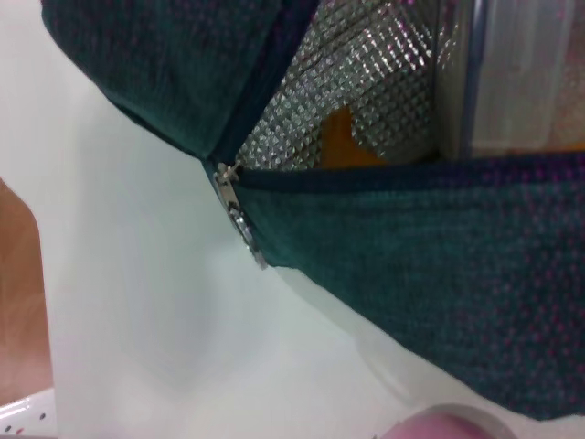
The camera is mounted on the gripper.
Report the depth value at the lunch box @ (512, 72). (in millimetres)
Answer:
179 mm
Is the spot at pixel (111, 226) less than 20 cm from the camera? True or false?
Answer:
false
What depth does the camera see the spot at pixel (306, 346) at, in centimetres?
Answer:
23.3 cm
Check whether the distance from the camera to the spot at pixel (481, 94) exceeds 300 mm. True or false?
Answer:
false
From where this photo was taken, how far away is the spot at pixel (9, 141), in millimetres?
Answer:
312 mm
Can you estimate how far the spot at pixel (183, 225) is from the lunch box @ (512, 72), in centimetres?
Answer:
16.0 cm
